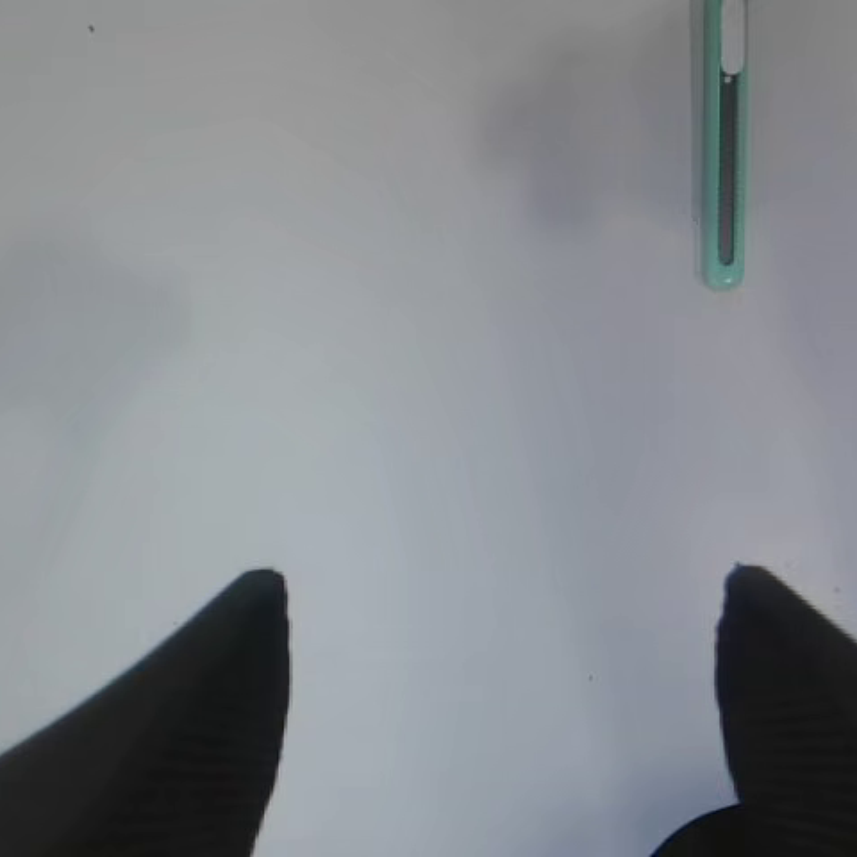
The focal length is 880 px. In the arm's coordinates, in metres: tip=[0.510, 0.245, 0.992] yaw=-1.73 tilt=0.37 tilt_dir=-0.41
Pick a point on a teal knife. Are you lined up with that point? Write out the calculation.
Teal knife: at (727, 40)
Spot straight below the gripper: (442, 473)
Gap right in the image ≈ 0.105 m
Gap up in the image ≈ 0.165 m
Image right, in the arm's axes = (cos(yaw), sin(yaw)) = (cos(-1.73), sin(-1.73)) = (-0.159, -0.987)
Image up, in the arm's axes = (-sin(yaw), cos(yaw)) = (0.987, -0.159)
Move = gap right × image right + gap up × image up = 0.105 × (-0.159, -0.987) + 0.165 × (0.987, -0.159) = (0.146, -0.130) m
Target = tip + move = (0.510, 0.245) + (0.146, -0.130) = (0.656, 0.115) m
Distance to move = √(0.146² + (-0.130)²) = 0.195 m
Lined up (within 0.02 m)? 0.195 ≥ 0.02, so no
